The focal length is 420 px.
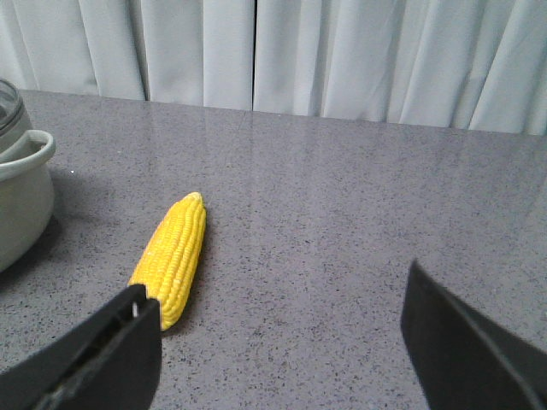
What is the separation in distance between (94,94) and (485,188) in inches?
26.93

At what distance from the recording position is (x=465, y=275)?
439 millimetres

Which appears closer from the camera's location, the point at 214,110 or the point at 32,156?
the point at 32,156

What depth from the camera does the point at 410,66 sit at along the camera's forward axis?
71.0cm

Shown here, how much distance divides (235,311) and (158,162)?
0.294 meters

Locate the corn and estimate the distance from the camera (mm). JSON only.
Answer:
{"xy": [173, 256], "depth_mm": 371}

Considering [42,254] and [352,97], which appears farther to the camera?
[352,97]

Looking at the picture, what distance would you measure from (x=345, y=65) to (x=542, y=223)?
1.243ft

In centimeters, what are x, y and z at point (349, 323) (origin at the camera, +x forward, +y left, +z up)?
(37.8, -7.1, -11.5)

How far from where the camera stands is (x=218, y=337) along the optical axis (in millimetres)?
357

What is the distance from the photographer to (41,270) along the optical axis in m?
0.410

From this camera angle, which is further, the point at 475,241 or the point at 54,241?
the point at 475,241

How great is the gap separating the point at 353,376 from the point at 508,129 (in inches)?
23.99

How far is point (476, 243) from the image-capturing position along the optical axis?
486mm

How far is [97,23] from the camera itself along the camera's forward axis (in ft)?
2.322

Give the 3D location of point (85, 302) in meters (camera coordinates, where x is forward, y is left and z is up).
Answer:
(0.380, 0.166, -0.096)

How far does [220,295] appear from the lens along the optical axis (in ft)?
1.297

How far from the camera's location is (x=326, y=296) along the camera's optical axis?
0.403 meters
